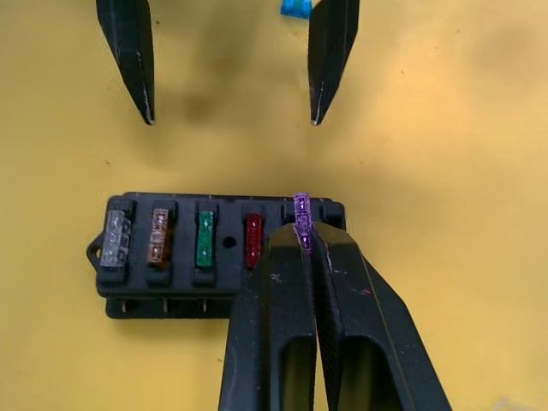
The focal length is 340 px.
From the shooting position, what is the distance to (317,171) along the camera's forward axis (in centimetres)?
16.4

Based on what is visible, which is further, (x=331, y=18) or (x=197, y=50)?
(x=197, y=50)

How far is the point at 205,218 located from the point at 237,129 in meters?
0.064

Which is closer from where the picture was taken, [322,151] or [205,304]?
[205,304]

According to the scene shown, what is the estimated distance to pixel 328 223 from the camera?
0.123 metres

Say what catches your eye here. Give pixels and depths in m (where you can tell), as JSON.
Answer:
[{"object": "green fuse", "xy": [203, 240], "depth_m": 0.115}, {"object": "amber fuse", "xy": [160, 235], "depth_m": 0.114}, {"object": "blue fuse", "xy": [297, 8]}, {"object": "grey fuse", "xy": [115, 238], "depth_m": 0.112}, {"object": "purple fuse", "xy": [302, 214], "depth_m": 0.104}, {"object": "red fuse", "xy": [253, 240], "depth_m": 0.118}]

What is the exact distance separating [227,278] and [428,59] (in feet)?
0.584

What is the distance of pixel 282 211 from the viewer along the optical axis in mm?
124

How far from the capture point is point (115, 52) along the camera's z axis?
0.122 m

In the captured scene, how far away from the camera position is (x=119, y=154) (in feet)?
0.503

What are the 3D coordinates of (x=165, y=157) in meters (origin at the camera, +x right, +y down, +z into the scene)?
(-0.050, -0.021, 0.155)

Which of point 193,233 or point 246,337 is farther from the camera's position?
point 193,233

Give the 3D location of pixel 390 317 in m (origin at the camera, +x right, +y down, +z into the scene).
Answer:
(0.023, 0.022, 0.063)

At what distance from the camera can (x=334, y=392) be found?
0.065 m

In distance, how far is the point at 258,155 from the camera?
0.534 ft

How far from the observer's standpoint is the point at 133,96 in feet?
0.429

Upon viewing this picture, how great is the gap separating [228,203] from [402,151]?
0.103 m

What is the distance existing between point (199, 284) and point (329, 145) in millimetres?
97
